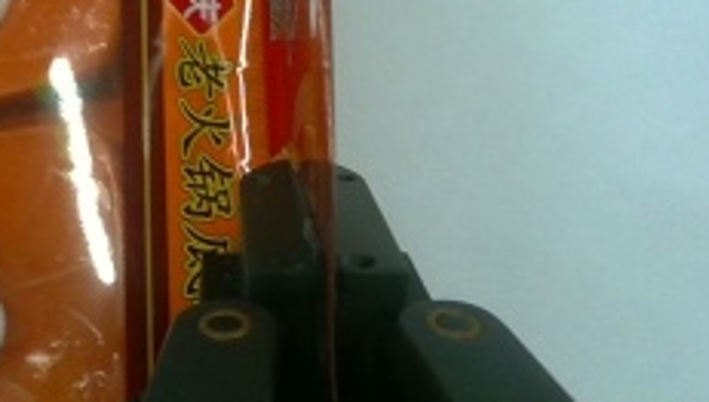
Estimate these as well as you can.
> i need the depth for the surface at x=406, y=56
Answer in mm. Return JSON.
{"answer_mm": 162}
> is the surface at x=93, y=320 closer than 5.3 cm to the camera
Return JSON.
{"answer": false}
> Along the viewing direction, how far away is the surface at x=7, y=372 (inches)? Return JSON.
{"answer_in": 4.7}
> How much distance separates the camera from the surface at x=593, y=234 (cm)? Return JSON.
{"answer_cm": 16.1}
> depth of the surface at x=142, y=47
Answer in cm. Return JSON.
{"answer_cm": 11.6}
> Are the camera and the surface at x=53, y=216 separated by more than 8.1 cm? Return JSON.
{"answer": true}
